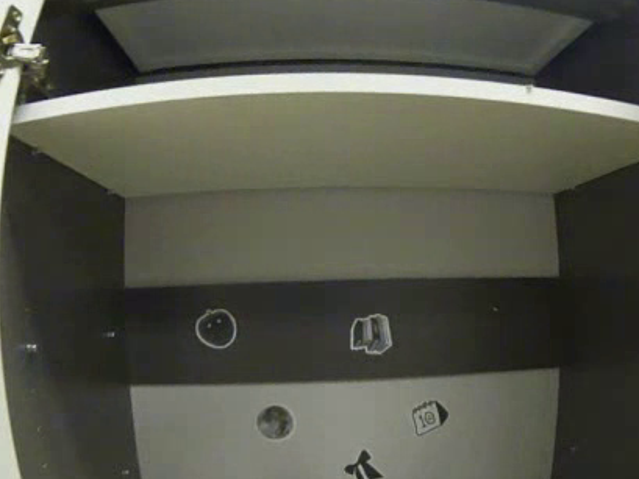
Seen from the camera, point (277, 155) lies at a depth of 419 millimetres.
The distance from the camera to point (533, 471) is 500 millimetres.
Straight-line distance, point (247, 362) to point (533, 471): 376 millimetres.
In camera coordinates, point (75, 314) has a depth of 382 millimetres.
